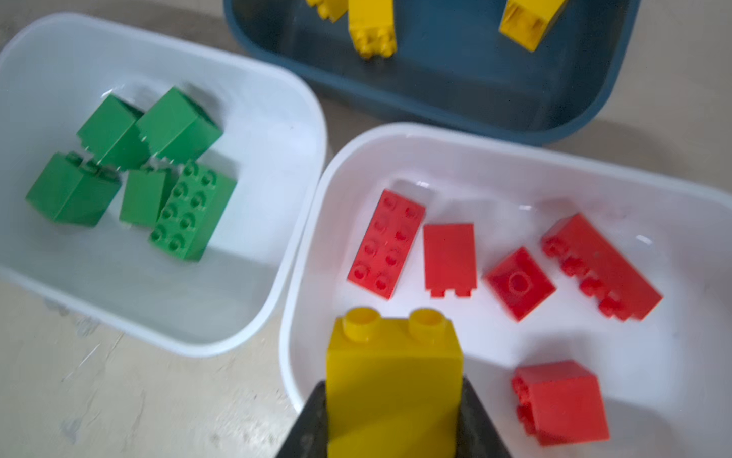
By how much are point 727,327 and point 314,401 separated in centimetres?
23.2

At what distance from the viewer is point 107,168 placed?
0.293m

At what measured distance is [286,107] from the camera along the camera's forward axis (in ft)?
0.778

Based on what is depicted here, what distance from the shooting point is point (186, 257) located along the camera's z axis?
0.857ft

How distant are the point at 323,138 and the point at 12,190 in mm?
248

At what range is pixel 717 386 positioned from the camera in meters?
0.178

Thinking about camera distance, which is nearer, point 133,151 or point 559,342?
point 559,342

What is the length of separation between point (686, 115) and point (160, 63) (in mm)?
377

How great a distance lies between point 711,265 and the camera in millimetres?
185

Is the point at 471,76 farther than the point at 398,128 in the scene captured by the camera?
Yes

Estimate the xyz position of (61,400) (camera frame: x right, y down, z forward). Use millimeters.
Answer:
(-232, 122, 288)

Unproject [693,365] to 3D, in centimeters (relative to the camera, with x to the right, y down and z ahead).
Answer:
(19.8, 7.7, 19.5)

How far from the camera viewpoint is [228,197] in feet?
0.908

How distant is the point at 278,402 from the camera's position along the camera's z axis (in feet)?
0.846

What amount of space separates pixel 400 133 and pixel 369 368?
0.135m

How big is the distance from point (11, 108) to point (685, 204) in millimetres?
437

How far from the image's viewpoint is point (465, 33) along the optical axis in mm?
252

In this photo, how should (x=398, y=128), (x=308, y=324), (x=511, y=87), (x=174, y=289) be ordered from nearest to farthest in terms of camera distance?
(x=398, y=128) < (x=308, y=324) < (x=511, y=87) < (x=174, y=289)

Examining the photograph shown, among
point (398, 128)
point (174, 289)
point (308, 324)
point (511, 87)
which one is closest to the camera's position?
point (398, 128)

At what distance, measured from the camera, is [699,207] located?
16.4cm

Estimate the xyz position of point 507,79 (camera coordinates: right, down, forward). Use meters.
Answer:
(0.107, -0.105, 0.243)

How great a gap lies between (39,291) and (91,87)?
0.518ft
